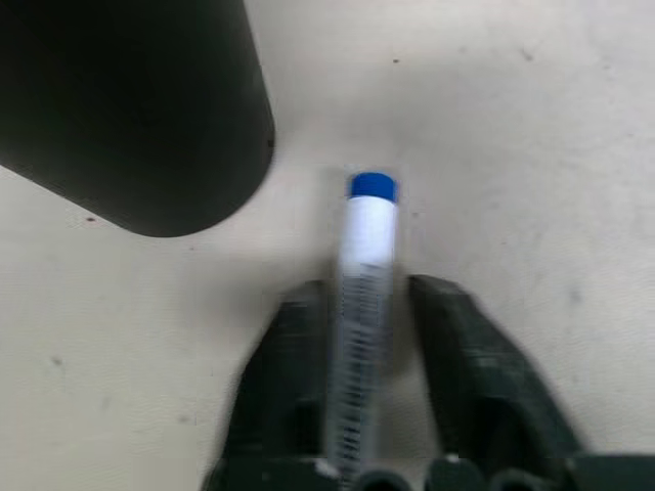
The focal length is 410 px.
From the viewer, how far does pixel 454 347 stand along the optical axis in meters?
0.072

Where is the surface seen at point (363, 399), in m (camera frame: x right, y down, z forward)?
(0.009, 0.037, 0.098)

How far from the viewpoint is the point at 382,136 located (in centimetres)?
13.6

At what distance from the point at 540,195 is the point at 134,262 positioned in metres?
0.130

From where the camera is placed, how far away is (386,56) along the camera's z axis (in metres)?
0.147

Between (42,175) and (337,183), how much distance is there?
0.079 metres

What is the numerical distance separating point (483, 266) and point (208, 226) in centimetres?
8.5

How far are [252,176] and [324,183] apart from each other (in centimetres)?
2.4

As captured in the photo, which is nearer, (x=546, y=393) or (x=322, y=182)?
(x=546, y=393)

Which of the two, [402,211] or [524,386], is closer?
[524,386]

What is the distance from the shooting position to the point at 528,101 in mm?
137

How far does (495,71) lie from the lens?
0.142m

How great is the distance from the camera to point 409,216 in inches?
4.97

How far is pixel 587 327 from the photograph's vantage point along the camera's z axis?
11.2cm

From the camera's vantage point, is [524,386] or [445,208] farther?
[445,208]

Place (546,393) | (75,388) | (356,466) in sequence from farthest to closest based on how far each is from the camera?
(75,388)
(356,466)
(546,393)

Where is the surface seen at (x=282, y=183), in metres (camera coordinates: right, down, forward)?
(-0.015, -0.021, 0.133)

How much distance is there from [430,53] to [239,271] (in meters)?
0.104

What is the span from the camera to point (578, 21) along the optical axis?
146mm

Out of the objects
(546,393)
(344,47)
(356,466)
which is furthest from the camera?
(344,47)

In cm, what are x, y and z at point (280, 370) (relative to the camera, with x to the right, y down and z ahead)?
(-0.8, 2.1, 6.8)

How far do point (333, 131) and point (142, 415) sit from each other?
0.105 meters

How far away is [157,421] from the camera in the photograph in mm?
112
